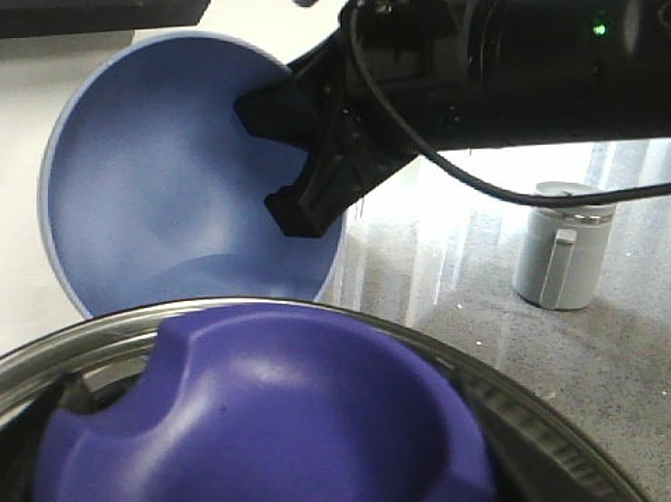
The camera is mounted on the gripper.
Q1. how far from the blue bowl seen at (287, 453) are the gripper tips right now
A. 1 cm
B. 3 cm
A1. B.

